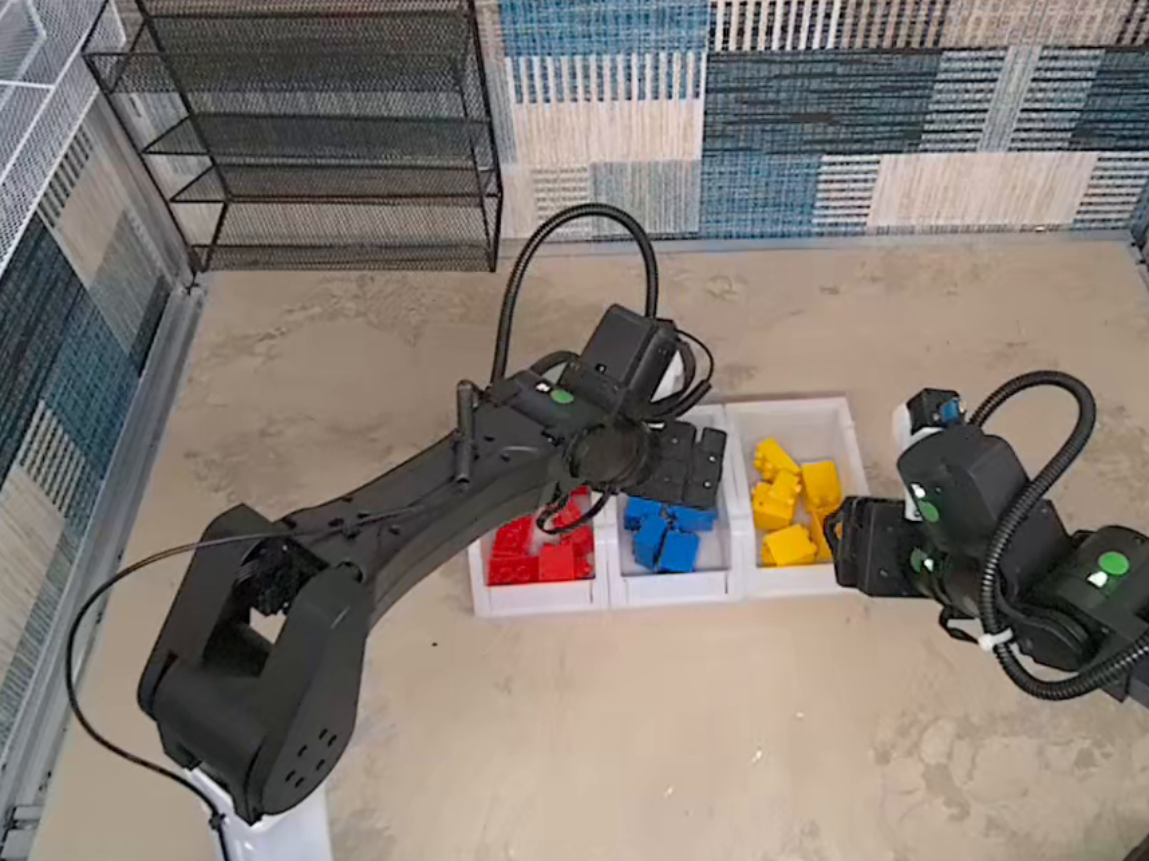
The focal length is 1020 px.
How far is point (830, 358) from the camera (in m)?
1.122
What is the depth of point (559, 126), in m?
1.139
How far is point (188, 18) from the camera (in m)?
1.010
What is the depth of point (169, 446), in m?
1.074
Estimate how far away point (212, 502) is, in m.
1.026
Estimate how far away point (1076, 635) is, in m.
0.542
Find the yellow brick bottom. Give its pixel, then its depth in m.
(786, 548), 0.930 m
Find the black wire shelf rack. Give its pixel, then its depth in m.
(291, 119), 1.118 m
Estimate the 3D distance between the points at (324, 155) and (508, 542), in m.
0.510
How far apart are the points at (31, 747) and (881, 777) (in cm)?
75.6
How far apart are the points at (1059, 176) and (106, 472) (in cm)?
113.2
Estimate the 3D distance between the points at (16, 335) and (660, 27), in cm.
68.5
